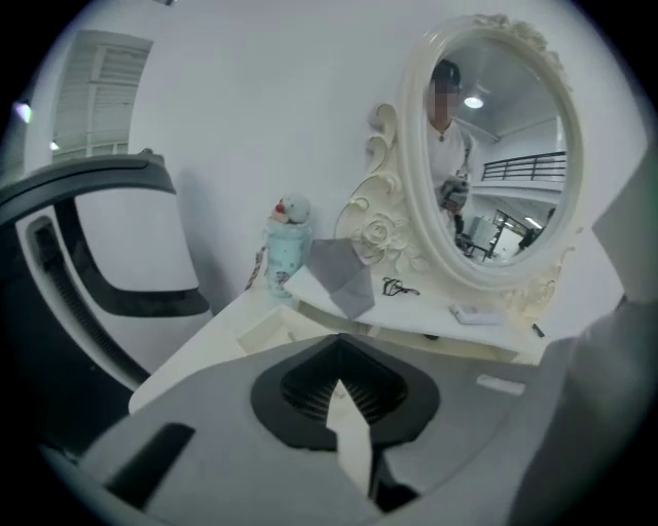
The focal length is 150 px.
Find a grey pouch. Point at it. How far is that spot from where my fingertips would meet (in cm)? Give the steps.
Where the fingertips would meet: at (344, 332), depth ≈ 11.0 cm
Grey pouch: at (334, 263), depth ≈ 28.7 cm
Ahead = object depth - fingertip depth = 28.7 - 11.0 = 17.7 cm
Right of the fingertips ≈ -0.7 cm
Down from the fingertips ≈ -4.9 cm
Total distance = √(ahead² + right² + down²) = √(17.7² + (-0.7)² + (-4.9)²) = 18.4 cm
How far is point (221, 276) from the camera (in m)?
0.536
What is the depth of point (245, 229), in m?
0.415
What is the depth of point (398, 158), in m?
0.231
